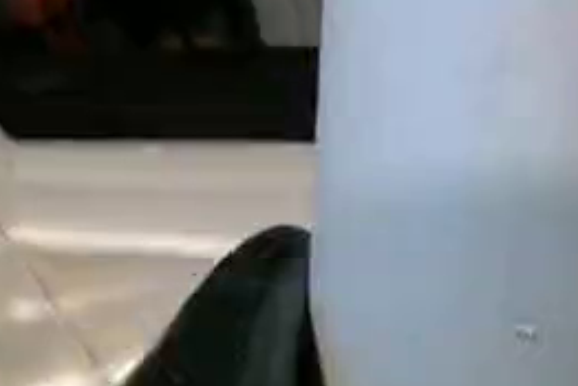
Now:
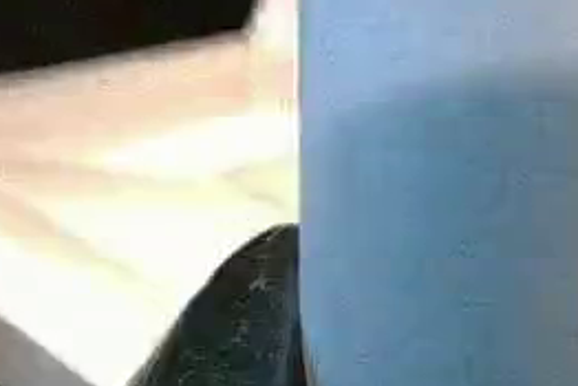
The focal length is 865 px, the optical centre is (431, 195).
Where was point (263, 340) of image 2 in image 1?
on the gripper
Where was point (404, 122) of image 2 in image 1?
moved
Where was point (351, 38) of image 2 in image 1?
moved
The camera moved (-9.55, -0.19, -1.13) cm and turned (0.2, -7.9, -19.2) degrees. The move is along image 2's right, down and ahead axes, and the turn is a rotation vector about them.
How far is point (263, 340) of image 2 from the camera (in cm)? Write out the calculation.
In image 1: it moves with the camera, so can't triangulate
Depth by eye ≈ 7.7 cm
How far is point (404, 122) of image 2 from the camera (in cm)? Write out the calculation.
In image 1: it moved, so can't triangulate
Depth by eye ≈ 6.3 cm
